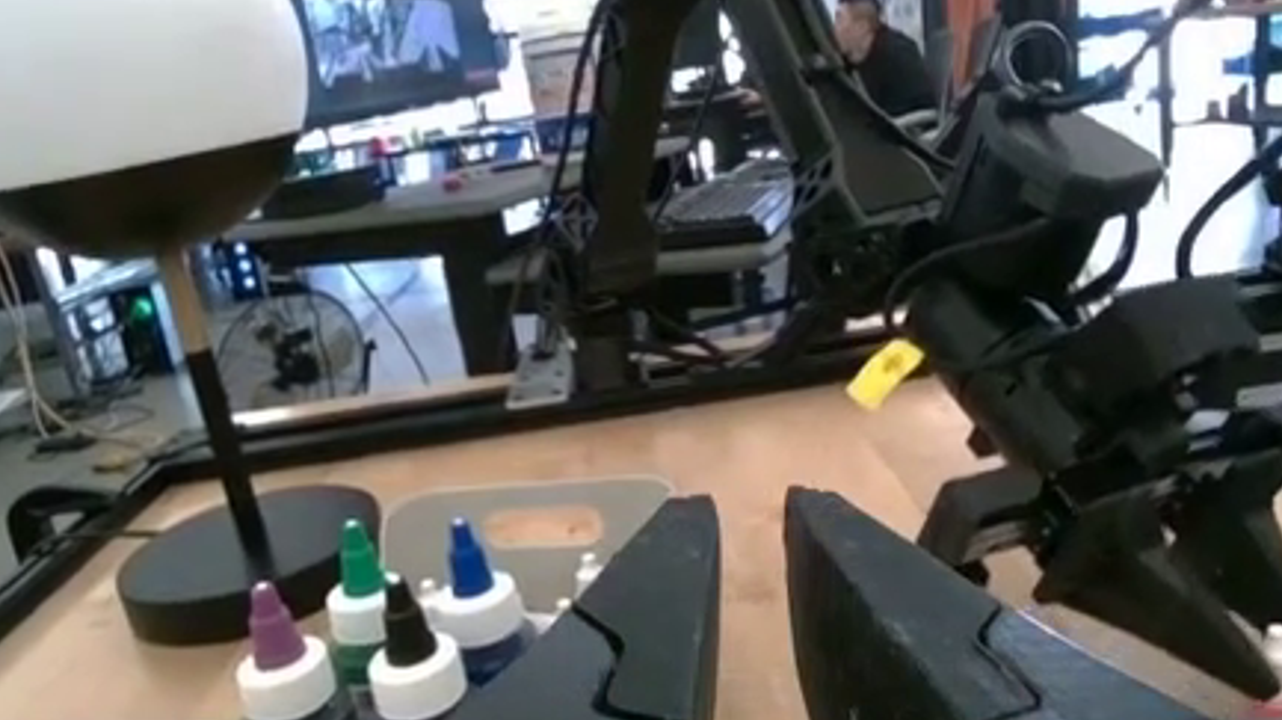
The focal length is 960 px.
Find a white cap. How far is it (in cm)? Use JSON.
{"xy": [418, 691], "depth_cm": 28.1}
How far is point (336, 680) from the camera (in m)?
0.30
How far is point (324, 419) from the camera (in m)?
0.84
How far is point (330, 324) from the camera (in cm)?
351.5
